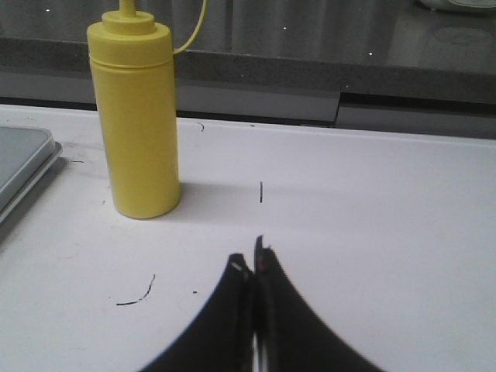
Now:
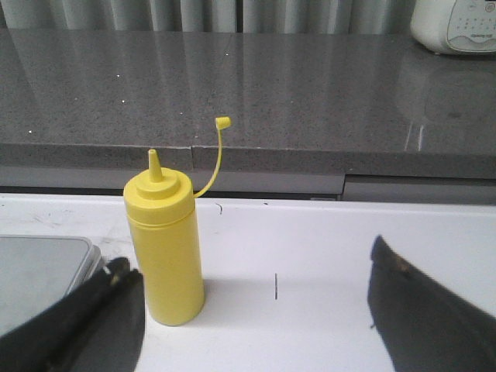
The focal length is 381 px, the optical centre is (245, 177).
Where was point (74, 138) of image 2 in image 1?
[41, 35]
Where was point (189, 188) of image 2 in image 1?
[166, 33]
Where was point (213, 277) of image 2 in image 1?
[190, 181]
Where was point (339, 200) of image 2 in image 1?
[332, 127]
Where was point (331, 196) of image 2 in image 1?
[323, 123]
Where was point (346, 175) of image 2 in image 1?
[341, 95]
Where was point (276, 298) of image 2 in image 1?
[261, 202]
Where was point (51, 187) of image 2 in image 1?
[13, 97]
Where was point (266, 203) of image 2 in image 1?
[252, 125]
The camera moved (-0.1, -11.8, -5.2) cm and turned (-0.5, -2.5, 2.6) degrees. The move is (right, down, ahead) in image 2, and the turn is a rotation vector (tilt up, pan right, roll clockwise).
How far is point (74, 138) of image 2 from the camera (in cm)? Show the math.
Same point in image 1: (41, 35)
Lens distortion: small
With the camera's turn undone = (41, 35) rotated by (0.5, 2.5, -2.6) degrees = (55, 43)
Disparity in y = 43 − 138 = -95 px
Pixels from centre = 43 − 177 = -134 px
Depth = (focal length × move down − pixels from centre × move ahead) ÷ disparity = (381 × (-11.8) − (-134) × (-5.2)) ÷ (-95) = (-4495.8 − 696.8) ÷ (-95) = -5192.6 ÷ (-95) = 54.7 cm
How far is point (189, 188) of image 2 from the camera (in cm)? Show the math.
Same point in image 1: (166, 33)
Lens distortion: small
With the camera's turn undone = (166, 33) rotated by (0.5, 2.5, -2.6) degrees = (176, 34)
Disparity in y = 34 − 188 = -154 px
Pixels from centre = 34 − 177 = -143 px
Depth = (focal length × move down − pixels from centre × move ahead) ÷ disparity = (381 × (-11.8) − (-143) × (-5.2)) ÷ (-154) = (-4495.8 − 743.6) ÷ (-154) = -5239.4 ÷ (-154) = 34.0 cm
